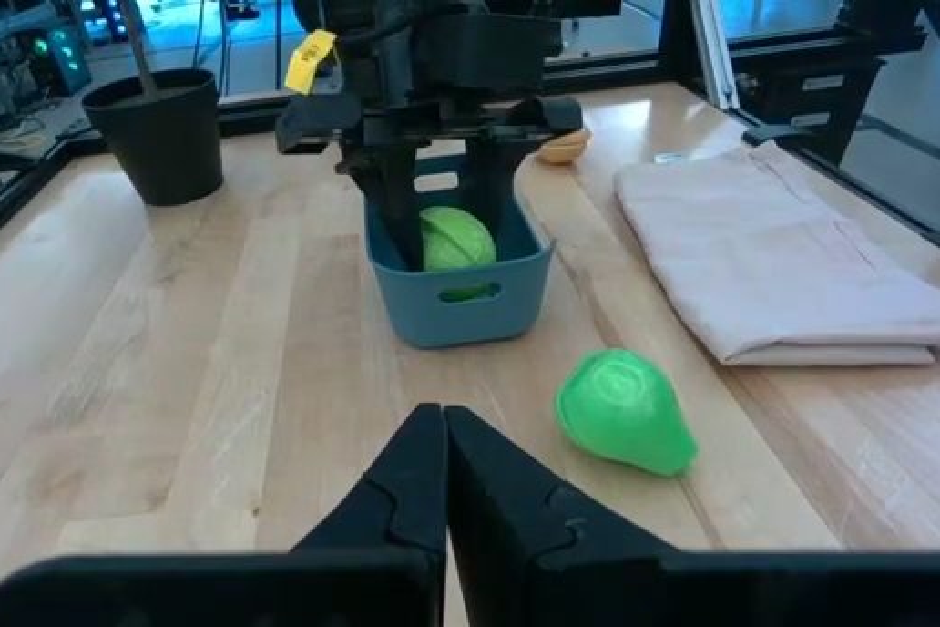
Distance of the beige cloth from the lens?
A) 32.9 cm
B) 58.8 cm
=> A
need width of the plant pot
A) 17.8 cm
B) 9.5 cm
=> B
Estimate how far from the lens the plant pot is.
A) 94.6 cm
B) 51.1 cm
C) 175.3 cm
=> B
